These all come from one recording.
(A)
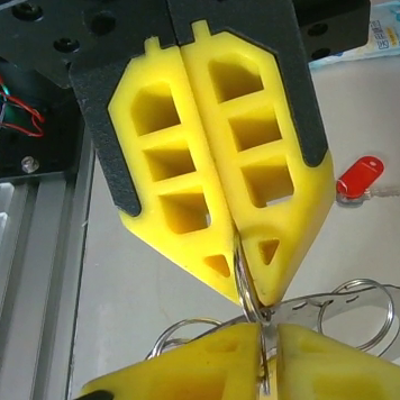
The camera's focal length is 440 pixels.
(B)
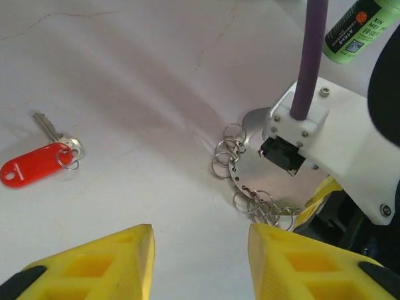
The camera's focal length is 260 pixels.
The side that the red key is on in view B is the left.
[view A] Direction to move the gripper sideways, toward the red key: right.
